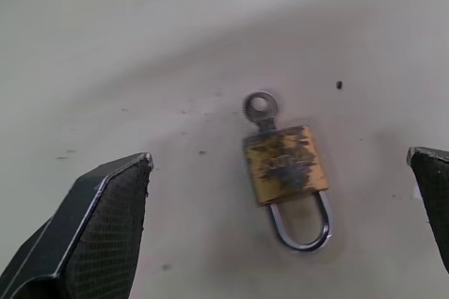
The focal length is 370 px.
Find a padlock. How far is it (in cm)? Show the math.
Position in the image: (282, 158)
Endpoints: (262, 92), (310, 251)
Span in the image = √((310 - 262)² + (251 - 92)²) = 166 px
Actual span ≈ 5.8 cm
Depth = focal length × actual span / span in the image = 370 × 5.8 / 166 = 12.9 cm
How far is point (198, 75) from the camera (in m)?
0.141
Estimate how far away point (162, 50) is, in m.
0.145
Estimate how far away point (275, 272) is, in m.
0.112
